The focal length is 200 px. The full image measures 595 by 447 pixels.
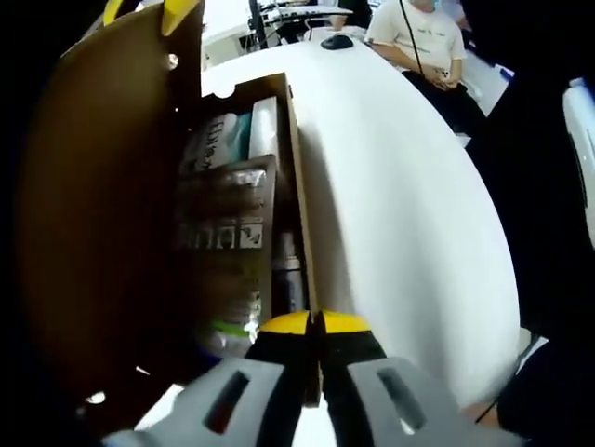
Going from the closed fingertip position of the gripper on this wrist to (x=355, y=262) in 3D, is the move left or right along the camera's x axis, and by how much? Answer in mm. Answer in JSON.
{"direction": "right", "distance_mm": 47}

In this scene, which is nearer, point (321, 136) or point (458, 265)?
point (458, 265)

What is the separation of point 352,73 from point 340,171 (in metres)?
0.268

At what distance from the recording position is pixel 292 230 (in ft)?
0.573

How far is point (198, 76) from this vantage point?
15.7 cm

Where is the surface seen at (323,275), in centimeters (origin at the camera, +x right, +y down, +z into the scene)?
(1.2, 4.9, 18.7)

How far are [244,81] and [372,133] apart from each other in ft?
0.594

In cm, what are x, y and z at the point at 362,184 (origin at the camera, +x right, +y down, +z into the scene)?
(5.9, -4.6, 21.6)

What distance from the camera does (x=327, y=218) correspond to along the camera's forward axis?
0.678 feet

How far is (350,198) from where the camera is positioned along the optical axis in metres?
0.212

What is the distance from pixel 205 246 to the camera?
0.139 meters

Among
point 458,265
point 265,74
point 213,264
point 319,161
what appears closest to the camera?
point 213,264

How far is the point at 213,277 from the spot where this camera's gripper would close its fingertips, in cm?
7.1

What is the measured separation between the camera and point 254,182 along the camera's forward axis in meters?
0.152

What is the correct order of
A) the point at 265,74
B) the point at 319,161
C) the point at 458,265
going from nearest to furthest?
1. the point at 458,265
2. the point at 319,161
3. the point at 265,74

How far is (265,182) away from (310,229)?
76 mm

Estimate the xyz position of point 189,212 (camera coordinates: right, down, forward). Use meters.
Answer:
(-0.110, -0.011, 0.152)

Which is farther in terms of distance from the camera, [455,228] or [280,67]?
[280,67]

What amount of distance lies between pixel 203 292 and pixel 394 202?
20.7 centimetres

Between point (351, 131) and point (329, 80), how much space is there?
0.526 ft

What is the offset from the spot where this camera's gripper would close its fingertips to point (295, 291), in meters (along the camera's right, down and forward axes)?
(-0.010, 0.004, 0.031)

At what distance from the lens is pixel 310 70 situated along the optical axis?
0.326 meters

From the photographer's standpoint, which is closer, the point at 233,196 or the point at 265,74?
the point at 233,196

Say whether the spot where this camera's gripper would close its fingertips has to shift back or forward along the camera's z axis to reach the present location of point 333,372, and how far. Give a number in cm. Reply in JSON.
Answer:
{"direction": "back", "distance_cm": 6.9}

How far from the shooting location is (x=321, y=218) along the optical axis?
0.208 m

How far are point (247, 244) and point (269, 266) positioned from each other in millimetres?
23

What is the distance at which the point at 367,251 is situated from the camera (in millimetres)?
190
